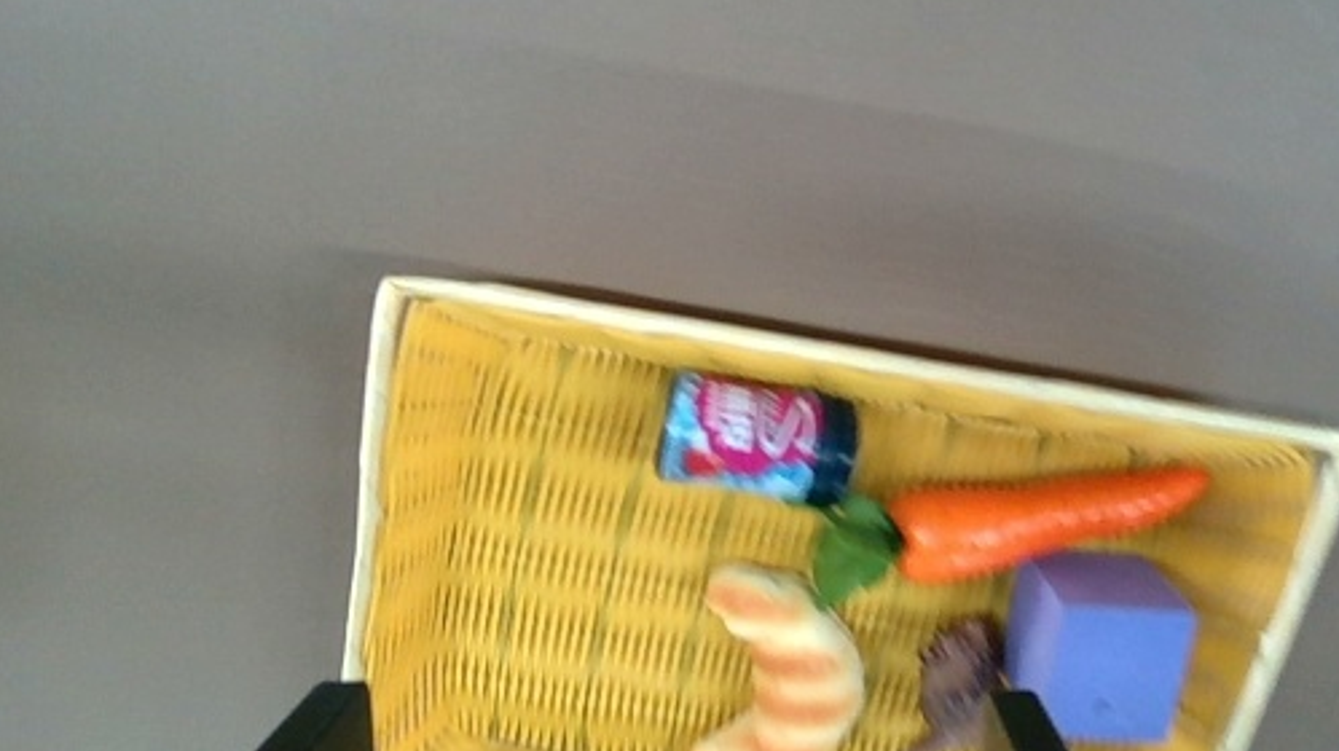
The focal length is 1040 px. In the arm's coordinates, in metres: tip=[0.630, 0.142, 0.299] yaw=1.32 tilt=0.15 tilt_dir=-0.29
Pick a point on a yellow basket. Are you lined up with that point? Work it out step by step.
Yellow basket: at (532, 639)
Where the gripper would land: (725, 326)
Gap right in the picture ~ -0.098 m
Gap up in the picture ~ -0.173 m
Picture right, in the arm's axes = (cos(yaw), sin(yaw)) = (cos(1.32), sin(1.32)) = (0.248, 0.969)
Picture up, in the arm's axes = (-sin(yaw), cos(yaw)) = (-0.969, 0.248)
Move = gap right * picture right + gap up * picture up = -0.098 * (0.248, 0.969) + (-0.173) * (-0.969, 0.248) = (0.143, -0.138) m
Target = tip + move = (0.630, 0.142) + (0.143, -0.138) = (0.773, 0.004) m
Distance to move = sqrt(0.143**2 + (-0.138)**2) = 0.199 m
Lined up (within 0.02 m)? 0.199 >= 0.02, so no
